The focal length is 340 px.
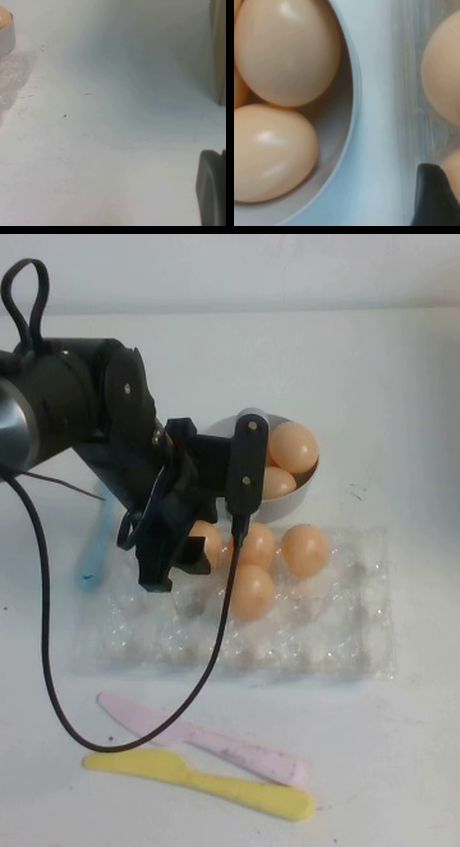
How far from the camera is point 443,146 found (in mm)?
171

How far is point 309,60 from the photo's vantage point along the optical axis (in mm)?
141

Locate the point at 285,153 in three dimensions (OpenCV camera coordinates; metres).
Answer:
(-0.026, 0.017, 0.150)

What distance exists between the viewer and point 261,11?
13.8 centimetres

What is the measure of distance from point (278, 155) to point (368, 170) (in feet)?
0.183

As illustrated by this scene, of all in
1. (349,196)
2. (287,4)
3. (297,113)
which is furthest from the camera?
(349,196)

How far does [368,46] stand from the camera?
17.9 cm

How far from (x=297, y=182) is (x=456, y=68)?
0.086m

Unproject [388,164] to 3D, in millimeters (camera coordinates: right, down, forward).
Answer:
(22, 28, 181)

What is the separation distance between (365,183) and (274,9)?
0.101m

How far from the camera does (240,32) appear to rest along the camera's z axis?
0.470 ft

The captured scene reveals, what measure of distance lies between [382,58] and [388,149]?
0.048 meters

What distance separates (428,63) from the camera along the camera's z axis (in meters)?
0.130

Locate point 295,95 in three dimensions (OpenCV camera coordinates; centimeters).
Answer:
(-2.2, -0.7, 15.1)

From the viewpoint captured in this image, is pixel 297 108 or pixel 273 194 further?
pixel 297 108

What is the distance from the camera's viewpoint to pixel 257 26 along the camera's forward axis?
139mm

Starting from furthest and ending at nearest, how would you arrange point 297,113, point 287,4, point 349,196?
point 349,196, point 297,113, point 287,4

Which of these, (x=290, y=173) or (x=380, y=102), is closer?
(x=290, y=173)

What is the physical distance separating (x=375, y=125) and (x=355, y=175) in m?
0.030

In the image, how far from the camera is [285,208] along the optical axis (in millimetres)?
149

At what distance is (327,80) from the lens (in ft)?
0.497

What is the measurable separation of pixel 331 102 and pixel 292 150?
4.0 cm
